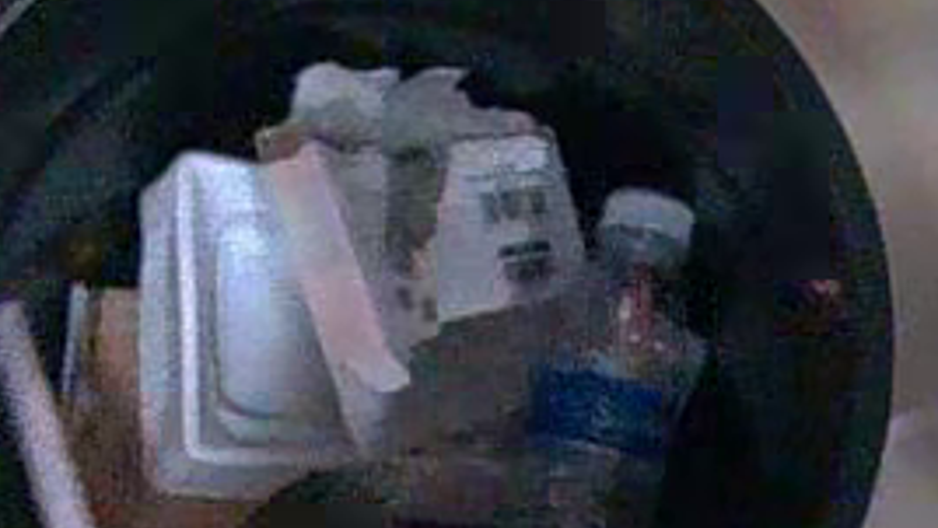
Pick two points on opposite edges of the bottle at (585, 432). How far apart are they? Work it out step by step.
Real span ~ 4.9 cm
Edge pixels: (531, 418), (666, 454)
Span in pixels = sqrt((666 - 531)**2 + (454 - 418)**2) = 140 px
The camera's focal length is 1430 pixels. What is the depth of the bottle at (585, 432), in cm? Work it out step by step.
Depth = focal length * real span / span in pixels = 1430 * 4.9 / 140 = 50.1 cm
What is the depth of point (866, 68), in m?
0.61
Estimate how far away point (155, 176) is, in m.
0.48
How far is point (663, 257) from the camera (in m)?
0.50
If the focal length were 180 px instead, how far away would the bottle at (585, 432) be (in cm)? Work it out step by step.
Depth = focal length * real span / span in pixels = 180 * 4.9 / 140 = 6.3 cm
